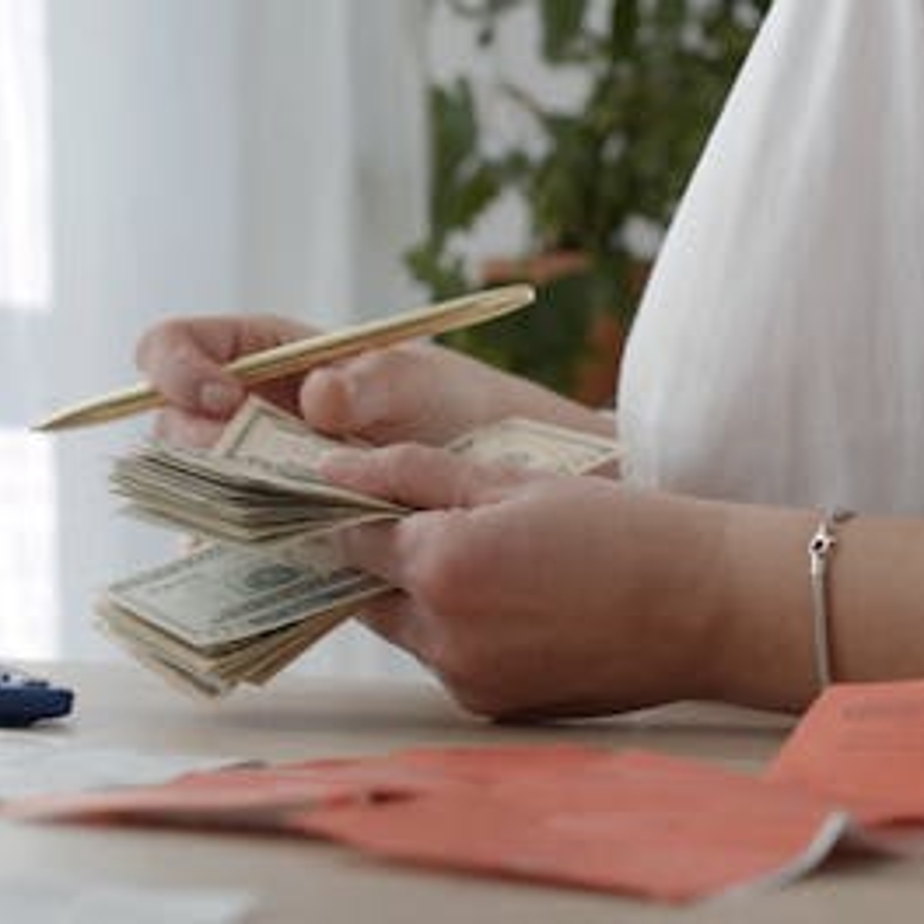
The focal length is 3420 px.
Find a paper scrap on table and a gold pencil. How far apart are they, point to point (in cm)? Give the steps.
Paper scrap on table: at (512, 817), depth ≈ 73.5 cm
Gold pencil: at (309, 351), depth ≈ 108.0 cm
Difference in the image plane ≈ 13.9 cm
Depth difference = 108.0 − 73.5 = 34.5 cm
Distance = √(difference in the image plane² + depth difference²) = √(13.9² + 34.5²) = 37.2 cm
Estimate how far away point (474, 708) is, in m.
1.004
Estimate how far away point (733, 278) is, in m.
1.061
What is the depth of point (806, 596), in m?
0.956
